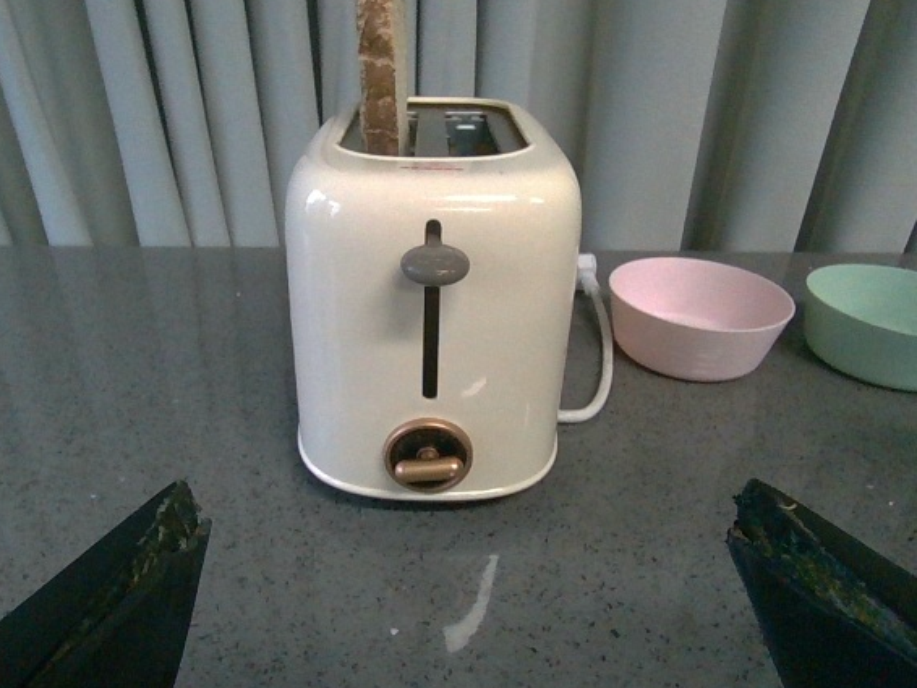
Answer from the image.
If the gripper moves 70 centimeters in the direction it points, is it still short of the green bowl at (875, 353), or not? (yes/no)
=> No
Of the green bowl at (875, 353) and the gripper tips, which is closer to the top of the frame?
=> The green bowl at (875, 353)
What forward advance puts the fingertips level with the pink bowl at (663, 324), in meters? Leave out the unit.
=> 0.275
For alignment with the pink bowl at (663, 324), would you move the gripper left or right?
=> right
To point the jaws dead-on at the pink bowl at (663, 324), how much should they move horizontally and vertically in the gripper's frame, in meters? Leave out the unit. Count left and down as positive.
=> (-0.155, 0.113)
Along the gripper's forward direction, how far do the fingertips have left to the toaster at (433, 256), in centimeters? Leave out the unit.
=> 13.3
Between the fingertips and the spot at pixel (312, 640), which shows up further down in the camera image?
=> The spot at pixel (312, 640)
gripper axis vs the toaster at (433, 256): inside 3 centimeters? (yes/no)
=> Yes
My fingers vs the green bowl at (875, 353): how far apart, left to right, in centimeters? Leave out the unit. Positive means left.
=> -28.9
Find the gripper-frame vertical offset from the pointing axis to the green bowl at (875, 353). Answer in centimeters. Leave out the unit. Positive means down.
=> 12.9
